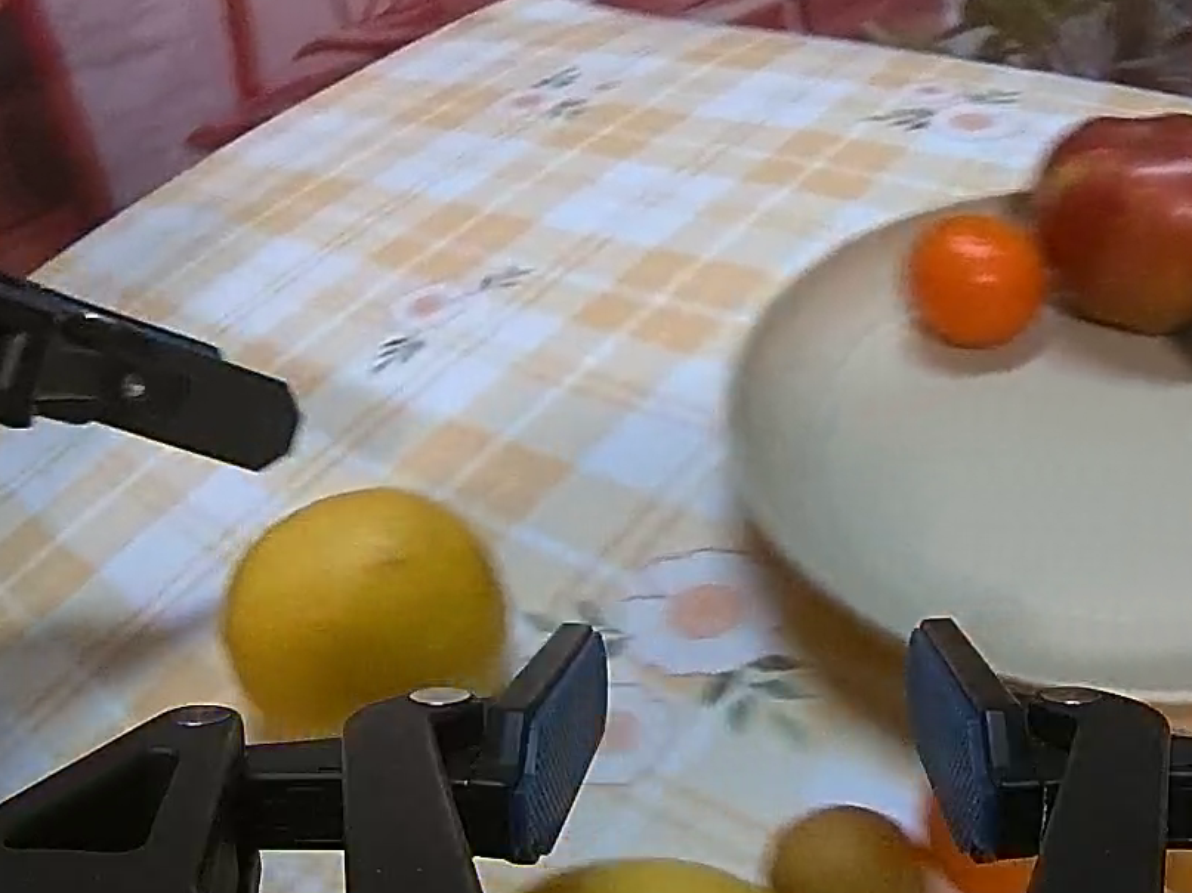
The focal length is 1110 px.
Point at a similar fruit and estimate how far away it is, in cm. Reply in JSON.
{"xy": [975, 271], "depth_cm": 29.5}
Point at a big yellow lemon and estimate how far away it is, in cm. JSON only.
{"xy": [367, 598], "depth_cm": 19.5}
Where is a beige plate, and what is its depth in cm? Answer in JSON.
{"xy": [1067, 491], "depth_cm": 26.1}
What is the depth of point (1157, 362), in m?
0.294
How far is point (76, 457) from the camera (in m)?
0.323
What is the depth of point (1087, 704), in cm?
9.5
